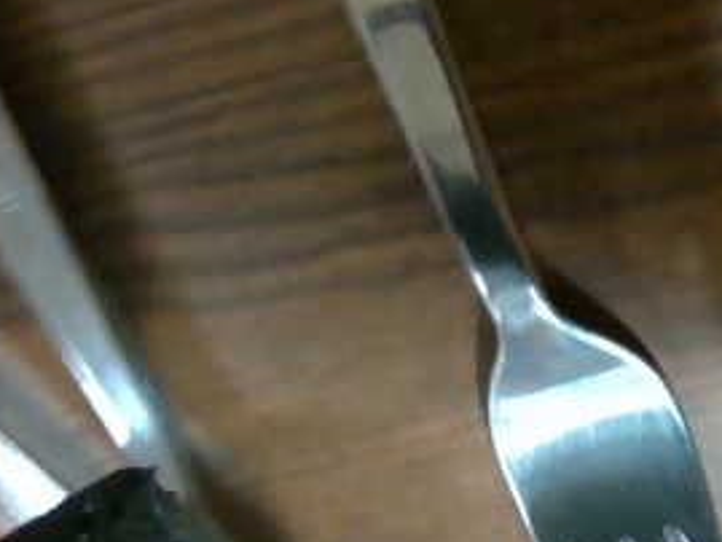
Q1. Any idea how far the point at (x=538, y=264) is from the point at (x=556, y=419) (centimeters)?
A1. Just about 2.1 centimeters.

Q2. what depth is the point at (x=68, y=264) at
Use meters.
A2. Close to 0.129 meters.

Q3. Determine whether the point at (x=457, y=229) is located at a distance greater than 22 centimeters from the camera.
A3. no

